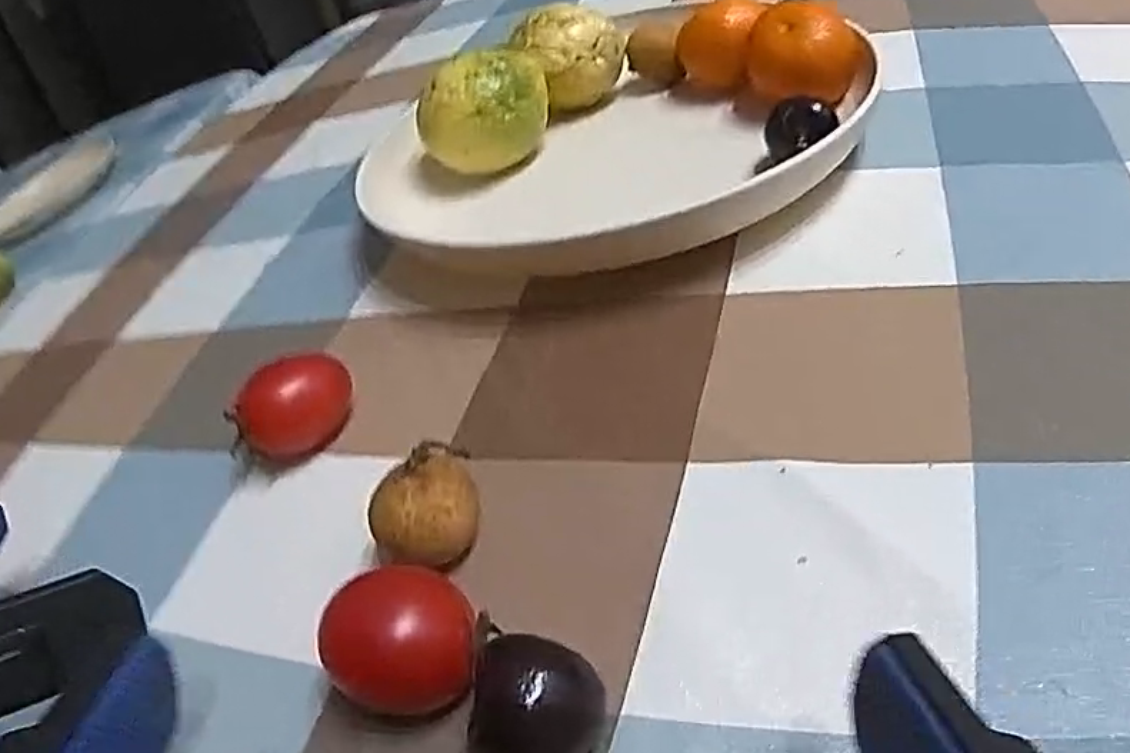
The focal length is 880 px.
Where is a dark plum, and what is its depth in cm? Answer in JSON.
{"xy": [537, 706], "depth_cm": 14.4}
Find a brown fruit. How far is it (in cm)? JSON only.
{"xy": [426, 506], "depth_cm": 18.9}
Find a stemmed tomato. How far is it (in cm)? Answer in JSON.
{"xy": [297, 403], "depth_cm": 23.8}
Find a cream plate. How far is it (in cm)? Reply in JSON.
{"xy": [616, 249], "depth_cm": 24.1}
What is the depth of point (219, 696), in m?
0.194
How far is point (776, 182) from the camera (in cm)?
23.1
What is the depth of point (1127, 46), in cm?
28.1
